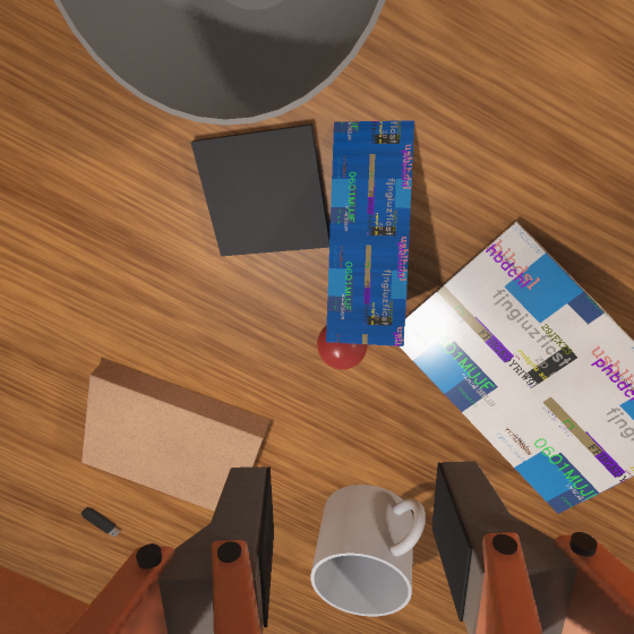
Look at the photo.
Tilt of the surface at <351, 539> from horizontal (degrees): 90
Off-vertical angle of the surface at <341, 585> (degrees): 0
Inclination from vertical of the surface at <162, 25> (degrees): 38
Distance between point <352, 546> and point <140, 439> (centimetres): 22.0
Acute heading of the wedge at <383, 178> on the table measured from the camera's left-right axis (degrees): 87
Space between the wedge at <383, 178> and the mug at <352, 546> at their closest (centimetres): 18.9
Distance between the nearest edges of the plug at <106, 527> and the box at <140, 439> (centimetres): 10.7
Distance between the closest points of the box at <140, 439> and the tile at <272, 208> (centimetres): 15.0
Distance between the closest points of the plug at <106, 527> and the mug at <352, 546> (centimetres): 25.6
